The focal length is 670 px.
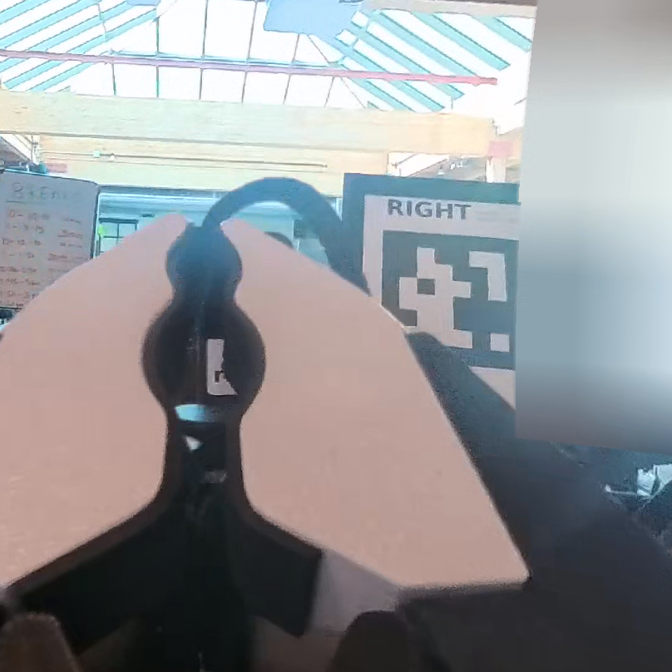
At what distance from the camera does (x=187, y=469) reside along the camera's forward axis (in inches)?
3.58

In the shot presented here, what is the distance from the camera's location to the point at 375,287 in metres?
0.753

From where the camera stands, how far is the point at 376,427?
3.30 inches

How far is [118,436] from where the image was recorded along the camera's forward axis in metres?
0.077

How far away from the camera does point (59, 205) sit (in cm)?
149.8

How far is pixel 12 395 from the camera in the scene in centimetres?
8.0

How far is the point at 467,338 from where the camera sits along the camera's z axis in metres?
0.747

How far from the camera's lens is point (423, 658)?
0.064 m
